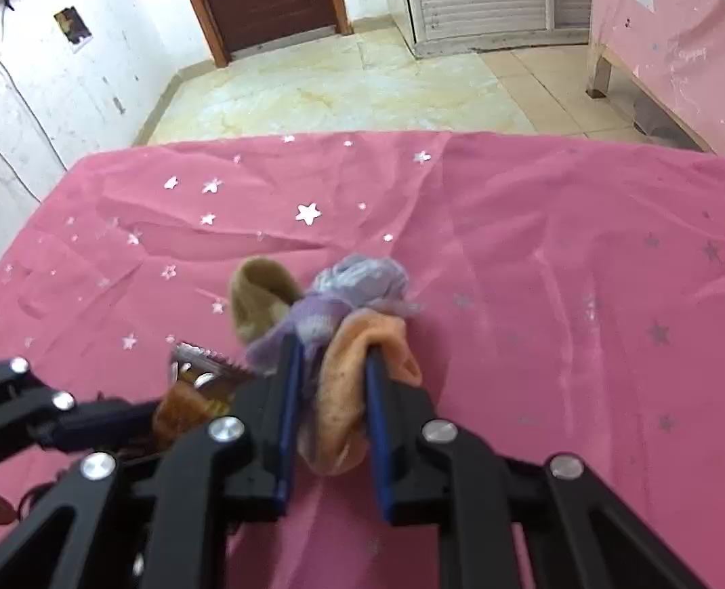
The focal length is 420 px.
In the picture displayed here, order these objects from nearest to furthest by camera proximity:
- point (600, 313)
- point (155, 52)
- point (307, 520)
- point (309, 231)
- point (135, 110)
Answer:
point (307, 520) < point (600, 313) < point (309, 231) < point (135, 110) < point (155, 52)

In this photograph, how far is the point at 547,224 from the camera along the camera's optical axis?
186 millimetres

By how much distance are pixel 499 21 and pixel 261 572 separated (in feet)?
7.440

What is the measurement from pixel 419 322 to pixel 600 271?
8.6 centimetres

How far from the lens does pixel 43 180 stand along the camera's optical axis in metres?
1.149

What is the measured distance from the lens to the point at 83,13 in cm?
130.3

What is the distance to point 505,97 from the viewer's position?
154.0 centimetres

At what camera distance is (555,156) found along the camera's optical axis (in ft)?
0.687

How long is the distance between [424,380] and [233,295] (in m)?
0.077

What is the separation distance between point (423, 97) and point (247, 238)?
1660mm

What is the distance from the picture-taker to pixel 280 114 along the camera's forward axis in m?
1.768

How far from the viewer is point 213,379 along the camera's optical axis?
0.138 meters

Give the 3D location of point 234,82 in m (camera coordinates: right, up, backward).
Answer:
(-0.738, 1.228, -2.122)

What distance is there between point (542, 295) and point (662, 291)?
0.060 m

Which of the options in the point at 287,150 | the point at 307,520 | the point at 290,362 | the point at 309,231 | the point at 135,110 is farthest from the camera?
the point at 135,110

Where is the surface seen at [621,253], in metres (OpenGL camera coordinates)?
(0.122, 0.016, -0.168)

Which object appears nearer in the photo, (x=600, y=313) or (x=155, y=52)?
(x=600, y=313)

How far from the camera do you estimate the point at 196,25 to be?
82.20 inches

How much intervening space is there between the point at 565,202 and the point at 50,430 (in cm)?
24.6

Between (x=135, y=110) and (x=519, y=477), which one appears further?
(x=135, y=110)

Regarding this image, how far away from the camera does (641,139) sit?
125.8cm

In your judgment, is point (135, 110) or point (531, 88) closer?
point (531, 88)

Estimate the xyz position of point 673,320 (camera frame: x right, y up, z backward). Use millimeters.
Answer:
(135, -15, -144)
